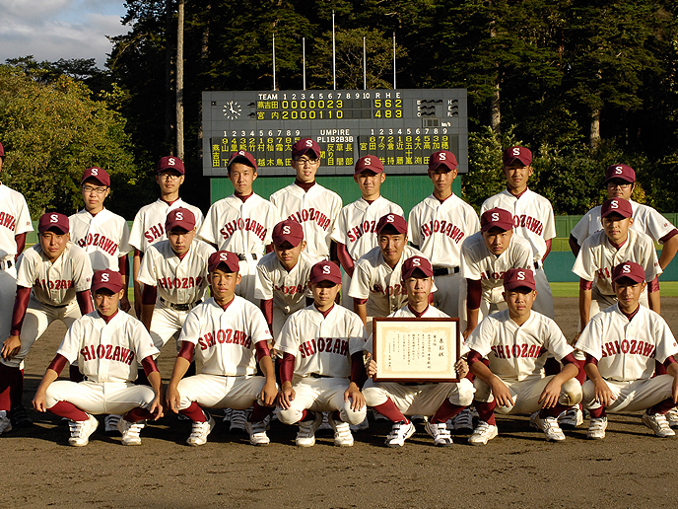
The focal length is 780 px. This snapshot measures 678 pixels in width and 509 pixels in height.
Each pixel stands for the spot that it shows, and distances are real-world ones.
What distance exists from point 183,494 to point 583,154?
35472 mm

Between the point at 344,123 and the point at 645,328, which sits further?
the point at 344,123

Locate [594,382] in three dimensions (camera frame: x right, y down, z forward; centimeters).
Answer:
(167, 84, 515)

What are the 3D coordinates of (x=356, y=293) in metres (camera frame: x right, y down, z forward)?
(0.13, 0.28, 5.72)

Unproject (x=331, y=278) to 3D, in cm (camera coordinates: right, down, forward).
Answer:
(-5, 17, 536)

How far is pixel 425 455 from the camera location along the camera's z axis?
15.9 feet

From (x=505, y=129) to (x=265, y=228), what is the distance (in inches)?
1382

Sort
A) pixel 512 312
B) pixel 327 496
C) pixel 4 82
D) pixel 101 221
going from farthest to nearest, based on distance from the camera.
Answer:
pixel 4 82
pixel 101 221
pixel 512 312
pixel 327 496

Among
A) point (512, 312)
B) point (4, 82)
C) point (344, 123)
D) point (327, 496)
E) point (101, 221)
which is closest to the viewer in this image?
point (327, 496)

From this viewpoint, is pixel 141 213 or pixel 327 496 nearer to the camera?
pixel 327 496

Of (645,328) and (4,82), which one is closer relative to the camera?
(645,328)

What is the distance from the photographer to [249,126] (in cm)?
1934

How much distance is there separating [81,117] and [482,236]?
3385 cm

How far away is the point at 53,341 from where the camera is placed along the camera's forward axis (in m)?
10.9

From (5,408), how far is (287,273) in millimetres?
2275

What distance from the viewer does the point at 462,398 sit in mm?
5088

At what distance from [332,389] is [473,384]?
0.95 m

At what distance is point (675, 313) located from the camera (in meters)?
14.2

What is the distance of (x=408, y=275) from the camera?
17.2ft

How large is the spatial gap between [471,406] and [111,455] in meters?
2.54

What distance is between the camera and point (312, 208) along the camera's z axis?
6701 mm

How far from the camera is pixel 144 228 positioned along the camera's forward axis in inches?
258

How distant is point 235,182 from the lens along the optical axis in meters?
6.42
